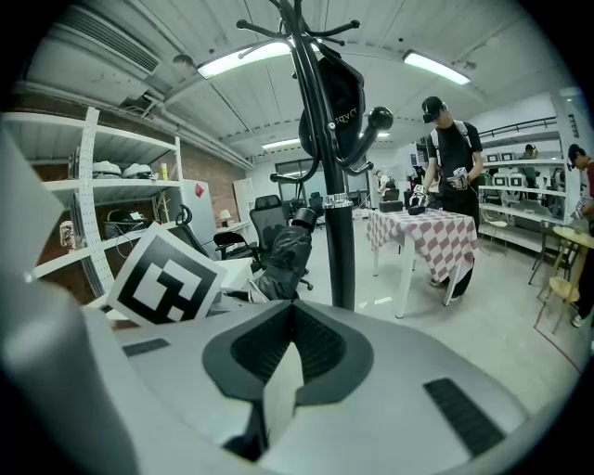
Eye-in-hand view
Q1. Work out how far the point at column 329, row 300 is from the camera's viewpoint.
A1. ~1.31 meters

Q2. Work out how far the point at column 333, row 302 is from the camera's viewpoint.
A2. ~0.28 meters

Q3. Work out how far the point at column 190, row 301 is from the camera's viewpoint.
A3. ~0.07 meters

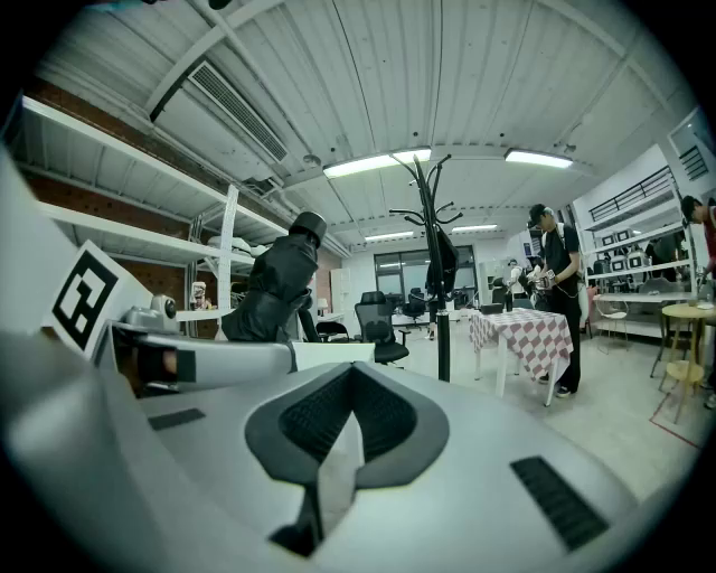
Q4. Work out how far the umbrella at column 274, row 292 is from the camera's viewpoint.
A4. ~0.13 meters

Q5. Work out how far the point at column 414, row 304 is from the camera's viewpoint.
A5. ~4.78 meters

Q6. Work out how far the coat rack at column 433, row 238 is from the camera's viewpoint.
A6. ~0.67 meters

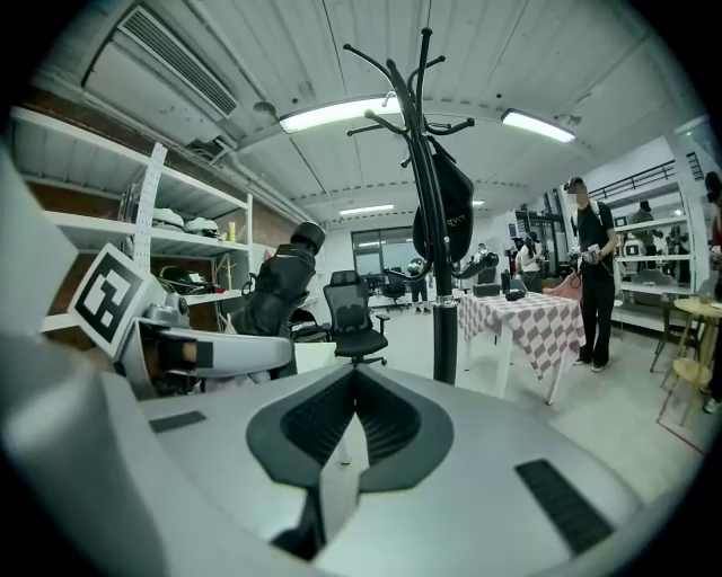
Q7. Work out how far the rack at column 434, row 225 is from the camera's viewpoint.
A7. ~0.32 meters

Q8. Work out how far the point at column 293, row 156 is from the camera's viewpoint.
A8. ~2.09 meters

Q9. Work out how far the point at column 404, row 140 is from the camera's viewpoint.
A9. ~1.96 meters

